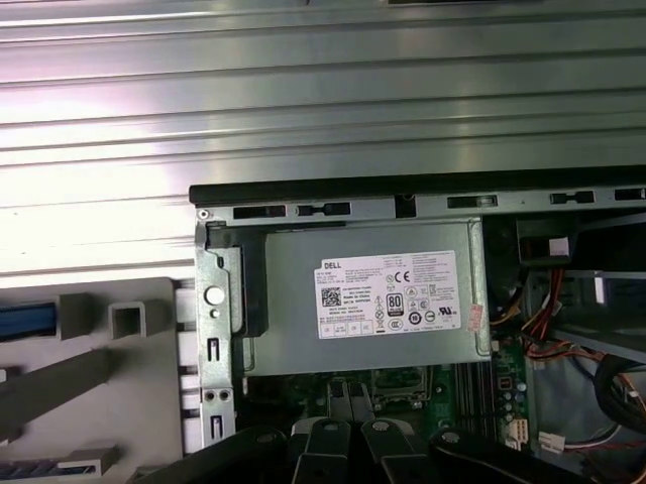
Along the camera's viewing axis, the blue strip near x=23, y=321 is 290 mm out.
The point at x=516, y=55 sits 391 mm from the camera.
The depth of the grey holder near x=102, y=353 exceeds that of the point at x=470, y=311 by 139 mm.
The depth of the point at x=38, y=439 exceeds that of the point at x=348, y=207 by 145 mm.
